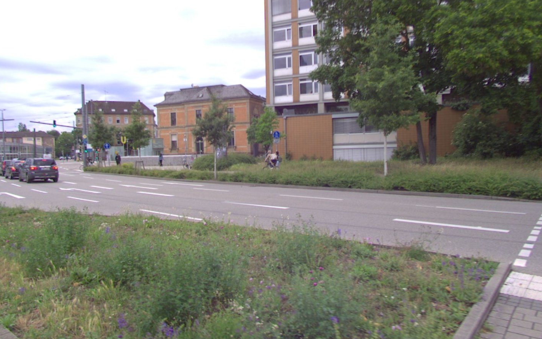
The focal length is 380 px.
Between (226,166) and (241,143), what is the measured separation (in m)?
34.1

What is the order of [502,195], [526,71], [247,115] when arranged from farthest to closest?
[247,115]
[526,71]
[502,195]

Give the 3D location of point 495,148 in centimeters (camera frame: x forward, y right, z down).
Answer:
(2867, 1640, -149)

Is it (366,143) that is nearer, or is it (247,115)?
(366,143)

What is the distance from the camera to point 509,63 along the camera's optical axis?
17328 millimetres

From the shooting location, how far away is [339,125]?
36.5 meters

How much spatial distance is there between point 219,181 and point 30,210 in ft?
40.6

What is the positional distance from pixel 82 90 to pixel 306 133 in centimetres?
3014

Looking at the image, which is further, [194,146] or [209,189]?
[194,146]

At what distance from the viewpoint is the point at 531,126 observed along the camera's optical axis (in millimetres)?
28548

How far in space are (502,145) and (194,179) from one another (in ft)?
73.6

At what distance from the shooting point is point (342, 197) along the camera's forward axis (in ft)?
49.1

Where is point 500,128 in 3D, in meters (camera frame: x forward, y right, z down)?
(31.04, 18.16, -3.15)

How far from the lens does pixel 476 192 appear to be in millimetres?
13518

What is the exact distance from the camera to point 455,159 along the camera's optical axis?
87.6 ft

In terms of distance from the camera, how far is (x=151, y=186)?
905 inches

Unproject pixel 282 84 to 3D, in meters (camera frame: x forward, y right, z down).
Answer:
(51.42, 1.45, -11.21)

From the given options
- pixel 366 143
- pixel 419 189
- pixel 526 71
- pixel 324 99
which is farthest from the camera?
pixel 324 99

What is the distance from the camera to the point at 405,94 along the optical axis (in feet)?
49.0

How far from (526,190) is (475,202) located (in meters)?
1.52

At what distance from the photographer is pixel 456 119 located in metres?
32.3

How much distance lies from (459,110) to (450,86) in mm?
14583

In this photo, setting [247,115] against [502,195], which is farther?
[247,115]
